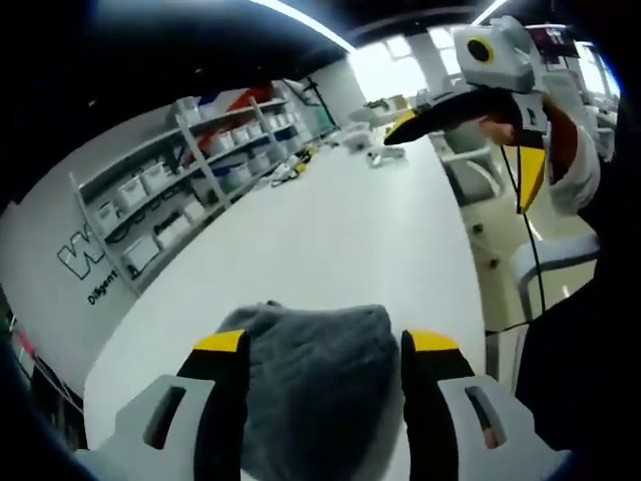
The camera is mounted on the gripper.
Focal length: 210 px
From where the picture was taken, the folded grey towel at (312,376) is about 13 centimeters away.
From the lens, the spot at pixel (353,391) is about 11 centimeters away.
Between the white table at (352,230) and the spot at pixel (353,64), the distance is 625 centimeters.
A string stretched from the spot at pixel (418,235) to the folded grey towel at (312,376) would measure 23 centimeters.
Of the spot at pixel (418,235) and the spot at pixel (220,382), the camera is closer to the spot at pixel (220,382).
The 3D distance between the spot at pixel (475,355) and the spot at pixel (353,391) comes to 11 centimeters.
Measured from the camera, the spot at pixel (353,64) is 432 centimeters away.
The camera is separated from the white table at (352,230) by 38 centimeters.
